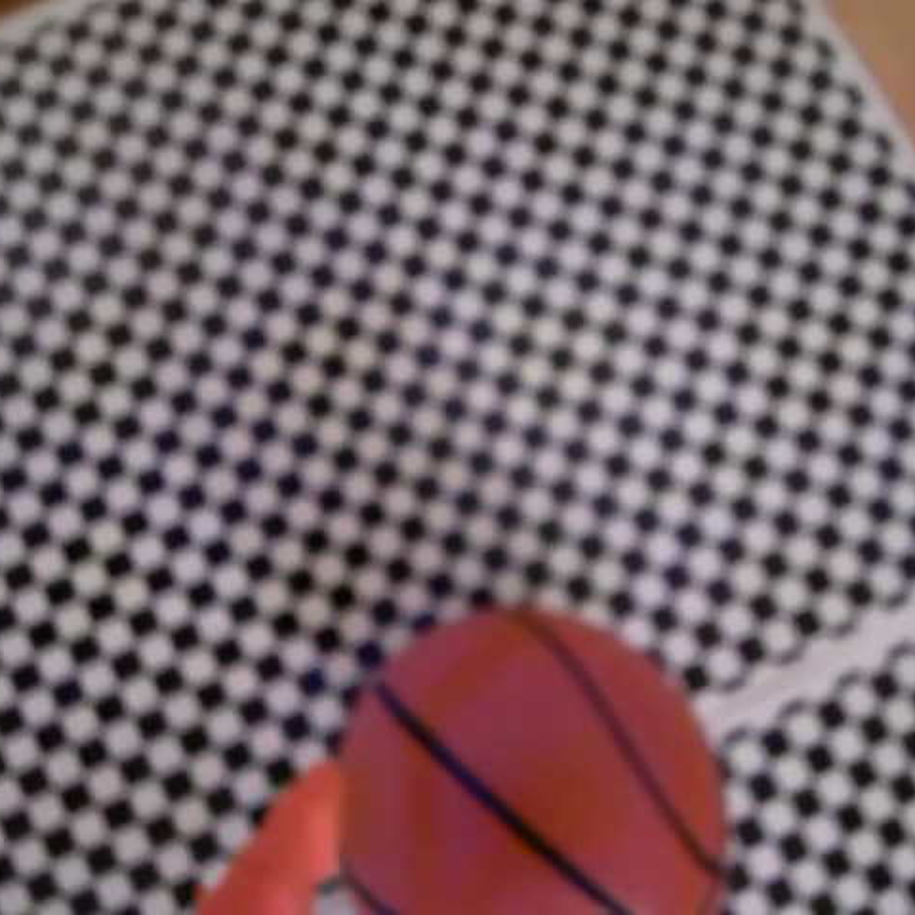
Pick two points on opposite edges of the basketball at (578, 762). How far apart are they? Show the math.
True size: about 5.6 cm
Edge pixels: (342, 762), (713, 762)
Size in the image = 713 - 342 = 371 px
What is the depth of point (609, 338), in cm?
15.9
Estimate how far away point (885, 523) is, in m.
0.156
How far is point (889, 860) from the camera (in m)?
0.147
